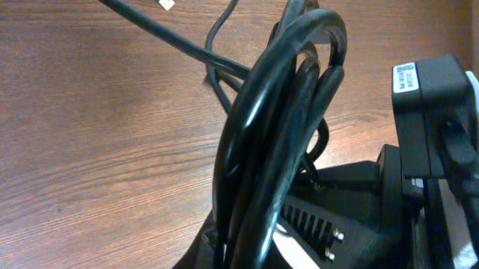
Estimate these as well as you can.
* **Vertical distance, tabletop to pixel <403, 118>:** 9.1 in
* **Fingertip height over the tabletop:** 8.0 in
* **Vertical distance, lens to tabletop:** 11.2 in
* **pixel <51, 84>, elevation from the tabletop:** 0.0 in
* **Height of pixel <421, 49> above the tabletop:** 0.0 in
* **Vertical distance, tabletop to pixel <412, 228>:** 8.8 in
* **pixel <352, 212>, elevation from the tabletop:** 8.0 in
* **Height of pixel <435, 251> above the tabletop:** 9.2 in
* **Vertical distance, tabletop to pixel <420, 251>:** 9.0 in
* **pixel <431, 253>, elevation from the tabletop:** 9.1 in
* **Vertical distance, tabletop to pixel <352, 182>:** 7.6 in
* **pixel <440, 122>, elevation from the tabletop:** 9.5 in
